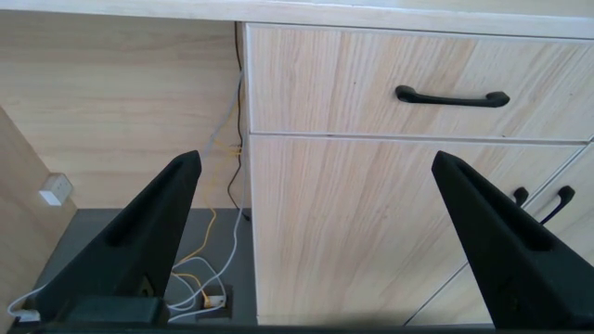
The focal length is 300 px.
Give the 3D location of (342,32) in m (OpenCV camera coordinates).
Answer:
(0.043, -0.129, 0.279)

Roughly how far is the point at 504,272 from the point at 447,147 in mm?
360

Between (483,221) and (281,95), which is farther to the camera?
(281,95)

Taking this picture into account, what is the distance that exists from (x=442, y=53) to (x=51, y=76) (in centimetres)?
94.3

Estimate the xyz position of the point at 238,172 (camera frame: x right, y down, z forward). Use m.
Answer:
(-0.196, -0.006, 1.064)

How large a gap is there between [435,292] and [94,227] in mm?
1163

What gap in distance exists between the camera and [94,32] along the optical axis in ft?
2.363

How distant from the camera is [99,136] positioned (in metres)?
0.951

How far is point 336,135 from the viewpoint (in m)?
0.378

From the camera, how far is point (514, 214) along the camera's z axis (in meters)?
0.092

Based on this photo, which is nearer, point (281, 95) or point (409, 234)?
point (281, 95)

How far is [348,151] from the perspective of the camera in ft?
1.316

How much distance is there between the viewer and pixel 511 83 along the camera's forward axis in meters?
0.335

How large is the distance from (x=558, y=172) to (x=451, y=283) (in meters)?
0.396

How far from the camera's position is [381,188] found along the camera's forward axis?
47.0cm

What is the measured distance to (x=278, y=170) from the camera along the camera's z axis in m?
0.421

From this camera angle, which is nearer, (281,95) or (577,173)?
(281,95)

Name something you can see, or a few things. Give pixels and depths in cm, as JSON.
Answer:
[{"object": "drawers", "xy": [371, 83], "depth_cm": 32.3}]
